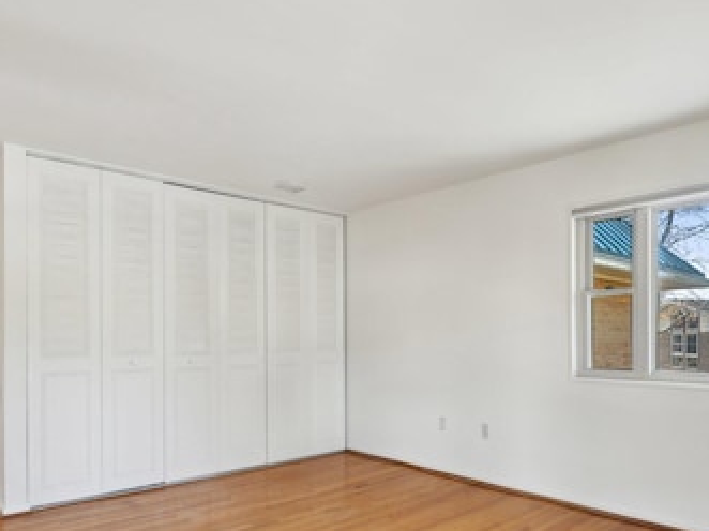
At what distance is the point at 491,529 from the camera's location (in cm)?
331

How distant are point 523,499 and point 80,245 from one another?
12.3 ft

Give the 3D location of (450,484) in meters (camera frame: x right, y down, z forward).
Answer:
(0.80, 1.82, 4.37)

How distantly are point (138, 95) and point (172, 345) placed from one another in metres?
2.16

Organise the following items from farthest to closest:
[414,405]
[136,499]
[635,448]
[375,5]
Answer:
[414,405]
[136,499]
[635,448]
[375,5]

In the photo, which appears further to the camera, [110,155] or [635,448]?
[110,155]

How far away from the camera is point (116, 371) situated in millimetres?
4371

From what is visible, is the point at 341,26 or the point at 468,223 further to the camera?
the point at 468,223

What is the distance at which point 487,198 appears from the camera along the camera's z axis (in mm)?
4568

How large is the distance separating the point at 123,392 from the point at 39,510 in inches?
37.3

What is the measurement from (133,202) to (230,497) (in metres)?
2.39

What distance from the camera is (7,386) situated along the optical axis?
3.86 meters

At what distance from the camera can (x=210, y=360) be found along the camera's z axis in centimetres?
488

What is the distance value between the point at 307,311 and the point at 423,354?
1.28m

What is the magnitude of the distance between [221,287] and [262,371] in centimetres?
86

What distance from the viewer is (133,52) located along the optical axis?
2739 mm

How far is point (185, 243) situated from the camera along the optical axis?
15.8 ft

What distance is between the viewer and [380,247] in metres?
5.55

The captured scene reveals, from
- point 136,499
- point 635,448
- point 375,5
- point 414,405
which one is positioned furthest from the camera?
point 414,405

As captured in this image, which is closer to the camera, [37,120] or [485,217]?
[37,120]

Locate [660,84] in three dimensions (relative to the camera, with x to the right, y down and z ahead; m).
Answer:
(1.59, -0.92, 2.87)

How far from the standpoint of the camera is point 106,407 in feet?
14.1

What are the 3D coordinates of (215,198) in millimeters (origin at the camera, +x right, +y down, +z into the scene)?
(-1169, -546, 5024)
